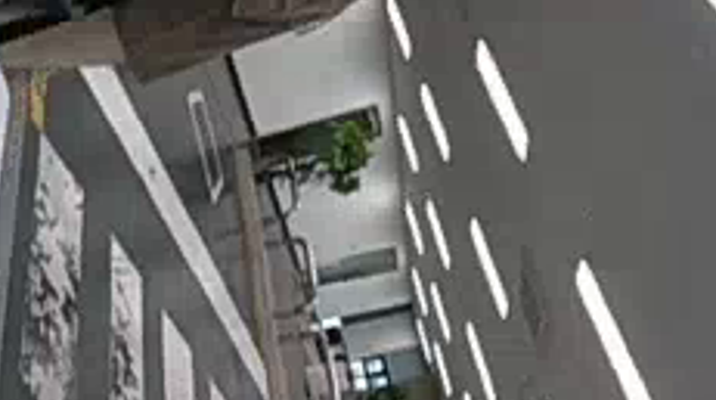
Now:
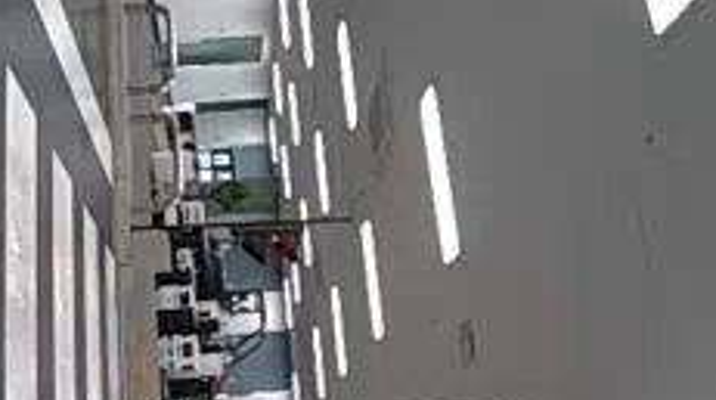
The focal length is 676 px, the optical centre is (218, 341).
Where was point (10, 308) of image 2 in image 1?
out of view
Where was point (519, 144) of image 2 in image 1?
[703, 301]
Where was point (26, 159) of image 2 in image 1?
[184, 391]
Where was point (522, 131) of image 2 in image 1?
[702, 288]
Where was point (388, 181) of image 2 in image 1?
[557, 362]
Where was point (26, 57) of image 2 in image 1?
[179, 300]
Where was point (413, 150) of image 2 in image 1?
[578, 327]
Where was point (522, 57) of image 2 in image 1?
[679, 215]
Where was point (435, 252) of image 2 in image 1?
out of view
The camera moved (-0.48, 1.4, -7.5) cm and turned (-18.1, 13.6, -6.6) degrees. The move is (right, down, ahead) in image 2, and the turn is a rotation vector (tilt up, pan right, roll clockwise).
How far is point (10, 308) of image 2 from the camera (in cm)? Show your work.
In image 1: out of view, so can't triangulate
Depth by eye ≈ 354.5 cm
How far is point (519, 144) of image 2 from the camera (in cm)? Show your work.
In image 1: (703, 301)
Lens distortion: small
With the camera's turn undone = (703, 301) rotated by (18.1, -13.6, 6.6) degrees = (523, 140)
Shift in x = 523 - 519 = 4 px, too small to triangulate
Depth by eye ≈ 353.8 cm
